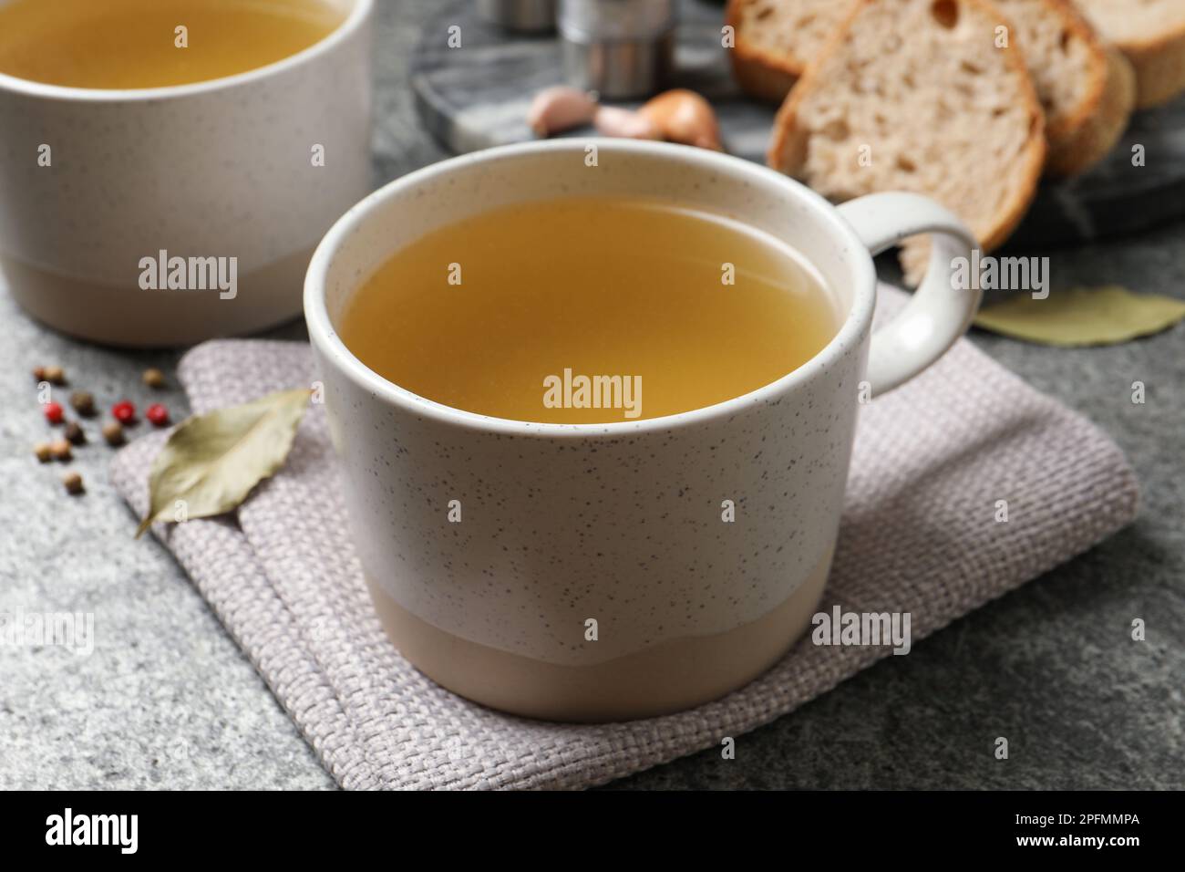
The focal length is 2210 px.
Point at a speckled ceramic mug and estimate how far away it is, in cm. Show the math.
Pixel: (617, 477)
Endpoints: (386, 619), (954, 221)
Apparent span = sqrt((954 - 386)**2 + (619 - 221)**2) = 694 px
Actual span ~ 12.0 cm
Depth = focal length * actual span / apparent span = 2210 * 12.0 / 694 = 38.2 cm
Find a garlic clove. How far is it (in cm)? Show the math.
Pixel: (624, 123)
Endpoints: (595, 117), (662, 133)
Apparent span = sqrt((662 - 595)**2 + (133 - 117)**2) = 69 px
Actual span ~ 1.8 cm
Depth = focal length * actual span / apparent span = 2210 * 1.8 / 69 = 57.7 cm
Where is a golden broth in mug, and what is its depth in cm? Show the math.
Pixel: (591, 311)
Endpoints: (342, 318), (832, 304)
Apparent span = sqrt((832 - 342)**2 + (318 - 304)**2) = 490 px
Actual span ~ 9.2 cm
Depth = focal length * actual span / apparent span = 2210 * 9.2 / 490 = 41.5 cm
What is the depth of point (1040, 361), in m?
0.509
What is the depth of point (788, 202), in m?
0.414
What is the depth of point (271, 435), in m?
0.456
